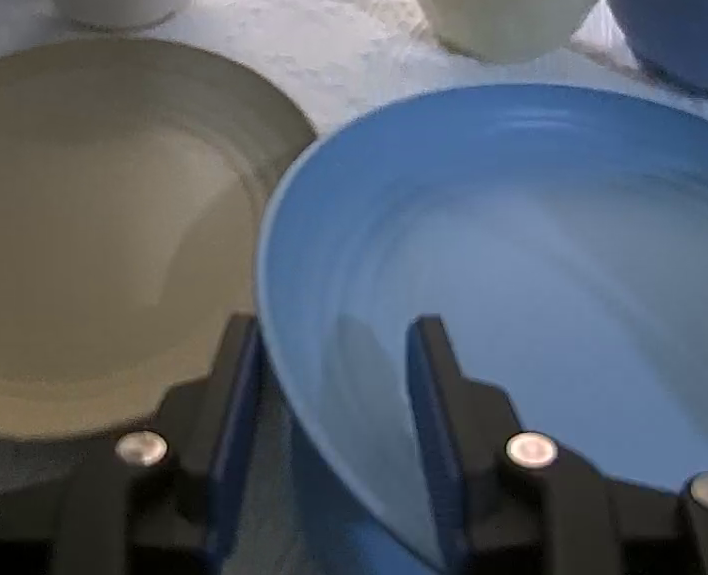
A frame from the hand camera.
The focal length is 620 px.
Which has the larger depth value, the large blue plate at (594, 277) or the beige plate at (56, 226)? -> beige plate
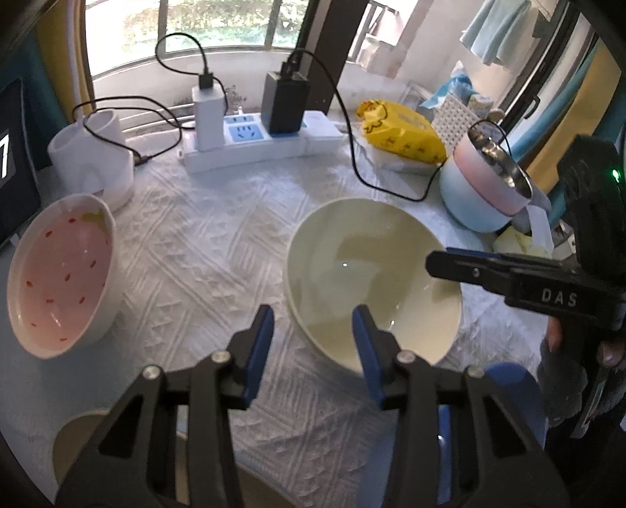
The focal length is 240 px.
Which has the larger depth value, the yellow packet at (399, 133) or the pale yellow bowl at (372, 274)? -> yellow packet
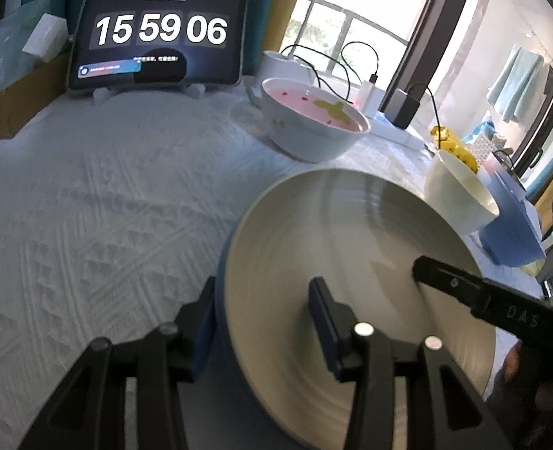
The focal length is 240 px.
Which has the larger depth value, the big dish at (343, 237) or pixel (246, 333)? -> big dish at (343, 237)
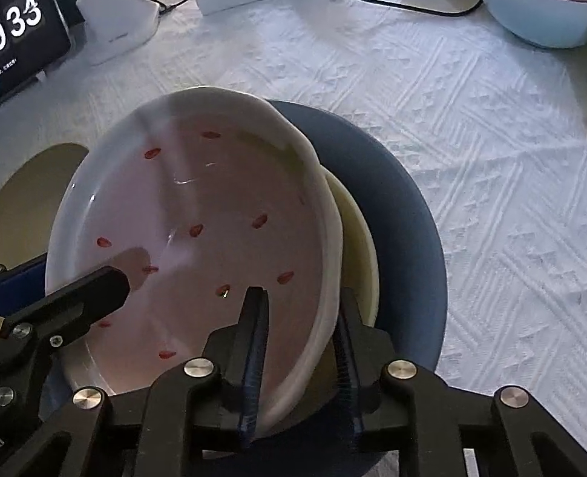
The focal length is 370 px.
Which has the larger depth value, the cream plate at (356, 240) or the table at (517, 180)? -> table
